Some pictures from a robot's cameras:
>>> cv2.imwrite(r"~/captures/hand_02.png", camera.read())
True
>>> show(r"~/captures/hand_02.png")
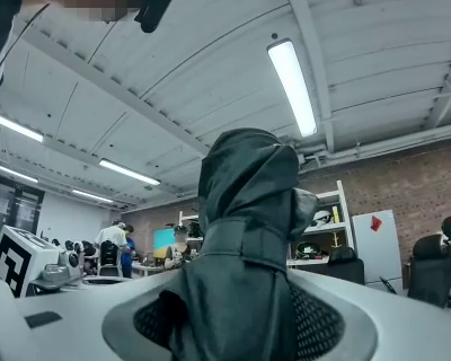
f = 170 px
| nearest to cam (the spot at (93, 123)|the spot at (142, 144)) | The spot at (93, 123). |
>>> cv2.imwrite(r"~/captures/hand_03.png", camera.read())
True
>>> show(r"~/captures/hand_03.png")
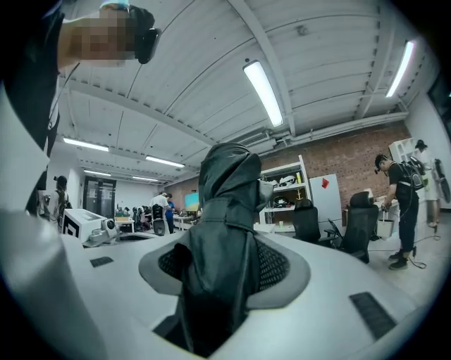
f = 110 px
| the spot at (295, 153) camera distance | 2.48 m. |
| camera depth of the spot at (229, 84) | 1.31 m. |
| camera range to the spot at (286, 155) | 2.63 m. |
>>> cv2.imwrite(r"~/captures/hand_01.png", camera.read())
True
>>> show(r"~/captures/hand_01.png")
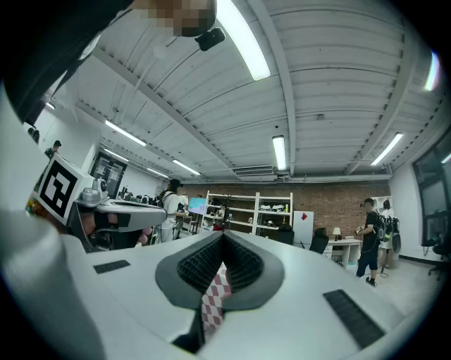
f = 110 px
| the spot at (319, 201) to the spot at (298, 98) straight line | 3.10 m. |
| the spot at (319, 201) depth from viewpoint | 2.68 m. |
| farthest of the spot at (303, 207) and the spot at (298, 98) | The spot at (303, 207). |
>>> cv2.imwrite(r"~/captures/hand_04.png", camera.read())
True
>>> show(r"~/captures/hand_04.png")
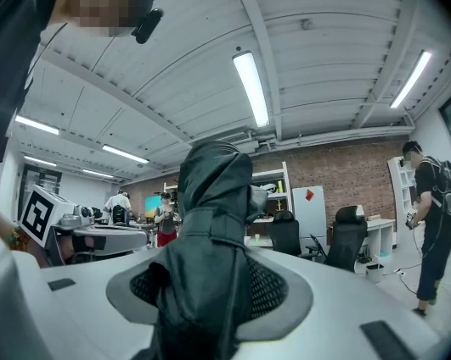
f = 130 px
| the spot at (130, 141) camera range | 2.63 m. |
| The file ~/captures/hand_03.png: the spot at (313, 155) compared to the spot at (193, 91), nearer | The spot at (193, 91). |
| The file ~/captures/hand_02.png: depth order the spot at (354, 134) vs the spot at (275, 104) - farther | The spot at (354, 134). |
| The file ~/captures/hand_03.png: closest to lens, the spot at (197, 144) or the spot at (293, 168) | The spot at (293, 168). |
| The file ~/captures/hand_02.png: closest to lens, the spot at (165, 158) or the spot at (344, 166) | The spot at (344, 166). |
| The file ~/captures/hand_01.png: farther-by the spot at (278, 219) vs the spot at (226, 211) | 0.66 m. |
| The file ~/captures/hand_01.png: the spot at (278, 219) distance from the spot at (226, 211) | 1.92 m. |
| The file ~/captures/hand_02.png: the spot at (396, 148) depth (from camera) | 1.92 m. |
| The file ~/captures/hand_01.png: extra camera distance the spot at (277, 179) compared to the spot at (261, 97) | 2.16 m. |
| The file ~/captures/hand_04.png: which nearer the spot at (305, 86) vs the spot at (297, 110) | The spot at (305, 86). |
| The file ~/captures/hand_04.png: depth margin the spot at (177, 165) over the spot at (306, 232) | 2.28 m. |
